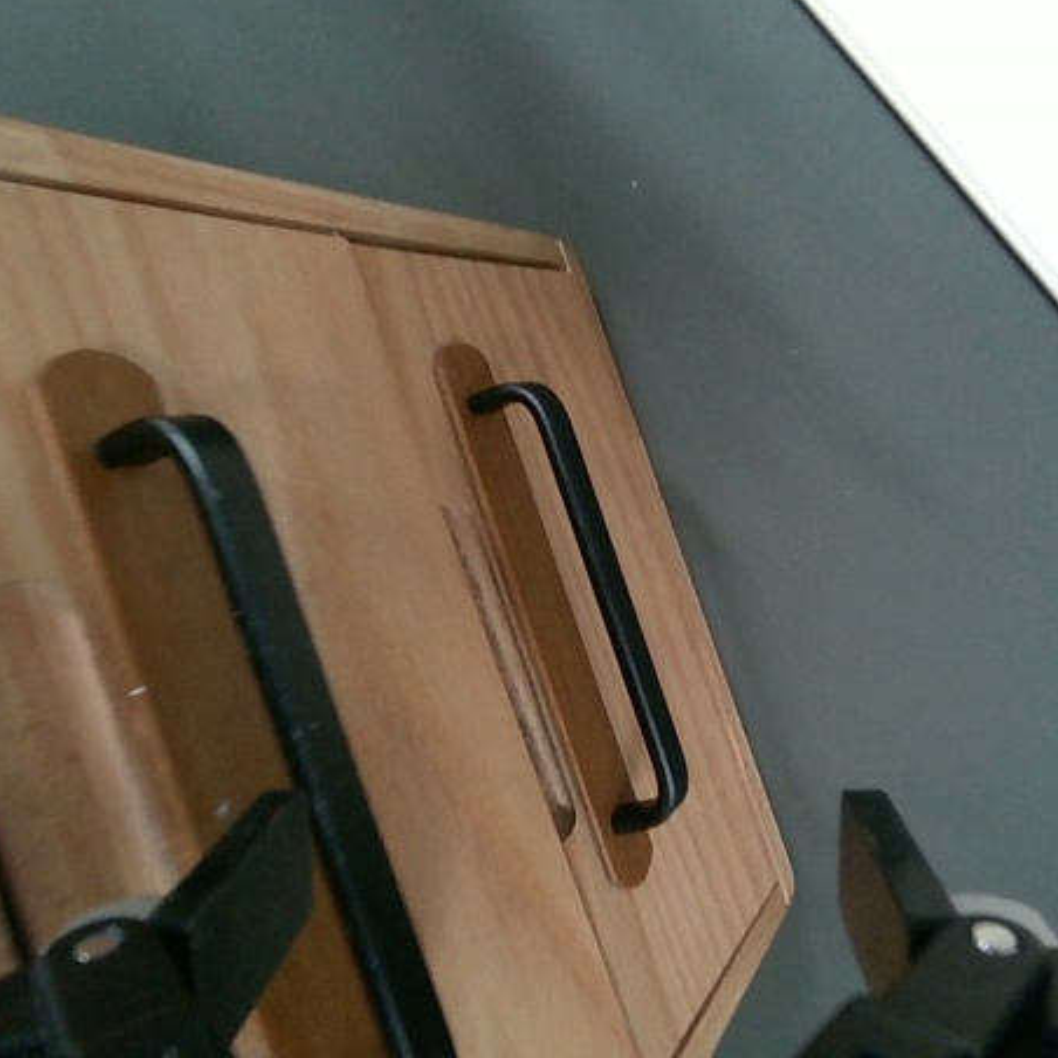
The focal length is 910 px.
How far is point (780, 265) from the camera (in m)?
0.397
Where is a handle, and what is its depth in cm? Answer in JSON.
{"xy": [202, 448], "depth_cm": 17.8}
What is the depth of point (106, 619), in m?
0.182
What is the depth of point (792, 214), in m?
0.391
